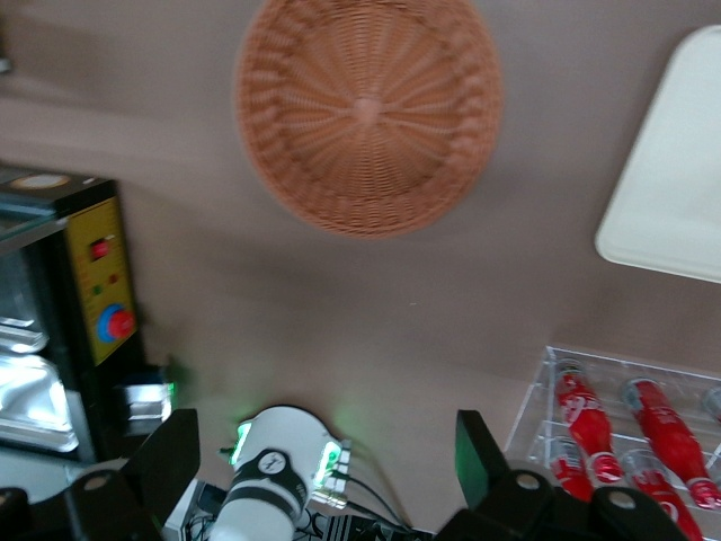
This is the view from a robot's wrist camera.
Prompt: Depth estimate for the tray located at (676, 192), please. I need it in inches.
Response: 20.3 in.

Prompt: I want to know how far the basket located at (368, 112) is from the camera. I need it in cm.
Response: 51.9 cm.

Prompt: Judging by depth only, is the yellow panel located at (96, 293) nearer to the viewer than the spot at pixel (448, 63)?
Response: Nope.

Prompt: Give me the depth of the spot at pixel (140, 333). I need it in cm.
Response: 72.9 cm.

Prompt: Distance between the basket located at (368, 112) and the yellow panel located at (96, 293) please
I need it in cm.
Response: 44.2 cm.

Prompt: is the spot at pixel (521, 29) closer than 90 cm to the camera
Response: Yep.

